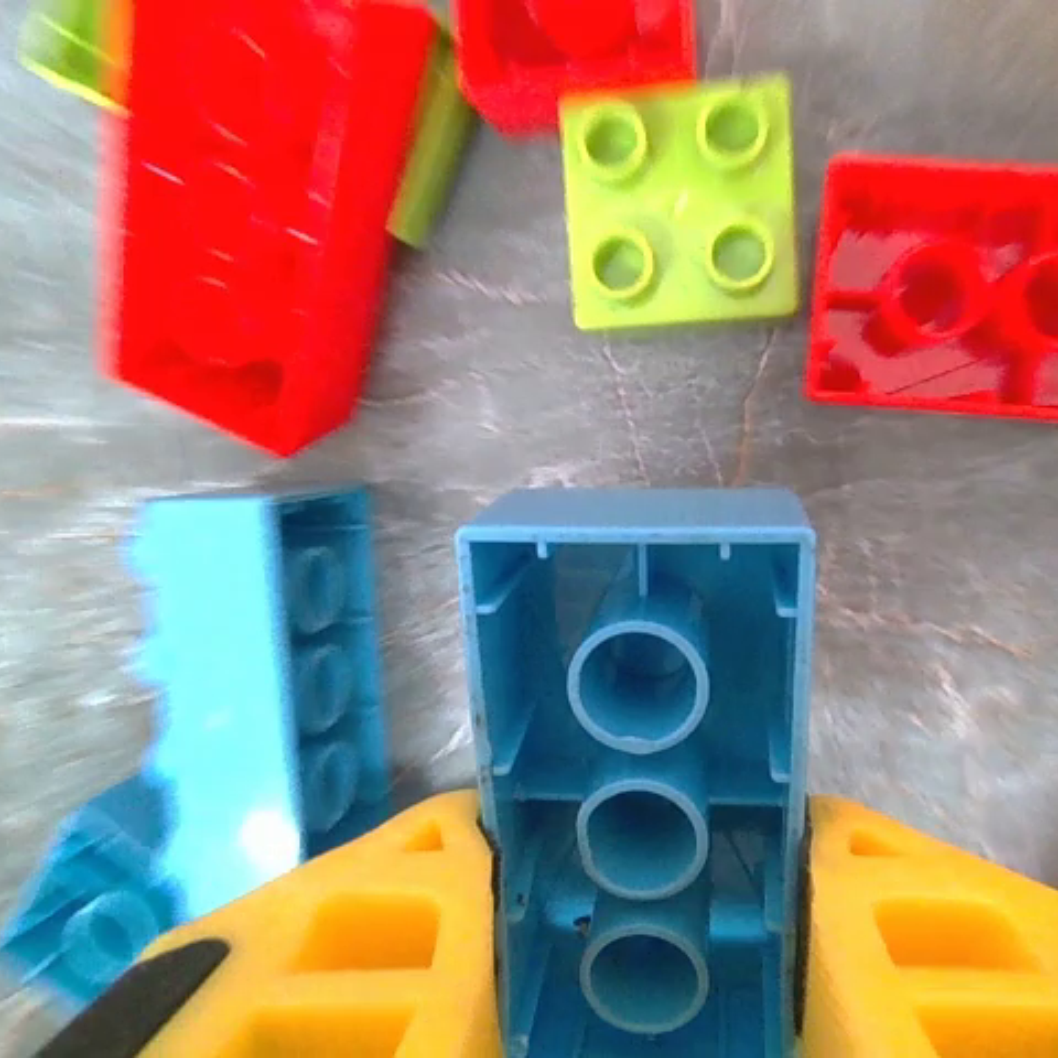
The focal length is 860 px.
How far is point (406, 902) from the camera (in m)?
0.070
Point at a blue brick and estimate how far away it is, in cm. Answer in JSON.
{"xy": [635, 622], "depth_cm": 8.0}
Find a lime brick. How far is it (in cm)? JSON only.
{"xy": [679, 175], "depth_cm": 11.7}
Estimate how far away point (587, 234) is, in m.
0.120
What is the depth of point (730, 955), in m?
0.095
